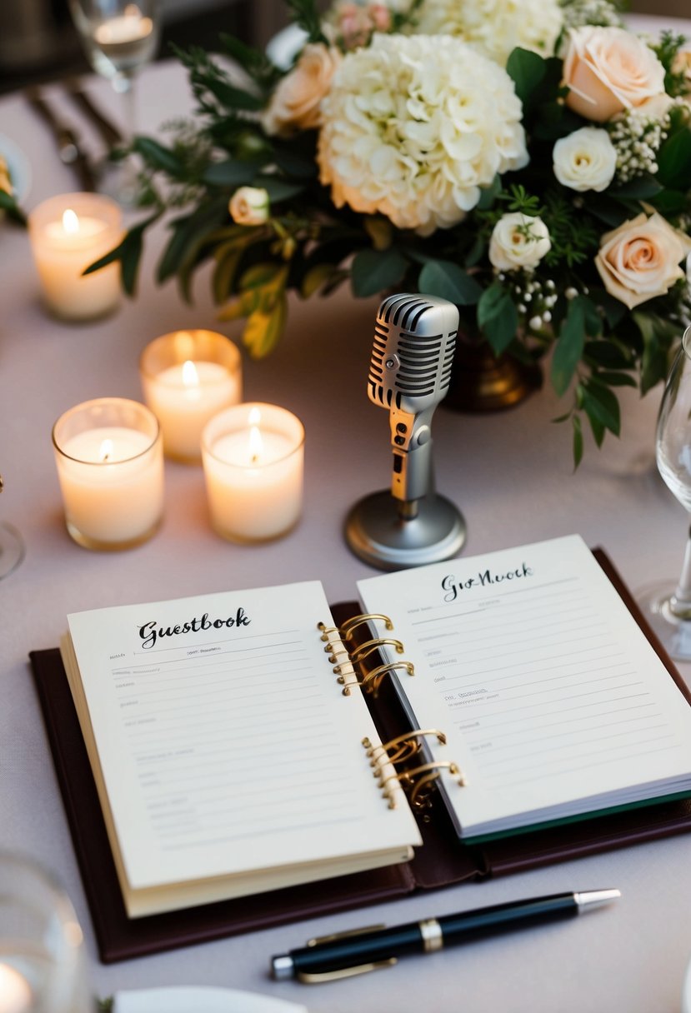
- How far away from the viewer does the black pen sit?
- 25.8 inches
- Find which of the brass vase and the vintage microphone lies farther from the camera.
- the brass vase
- Let me know the depth of the glass votive holder at pixel (109, 472).
- 31.3 inches
- Let me know the depth of the point at (18, 806).
- 27.7 inches
- Depth of the guestbook page at pixel (227, 736) from the viewer?
- 27.6 inches
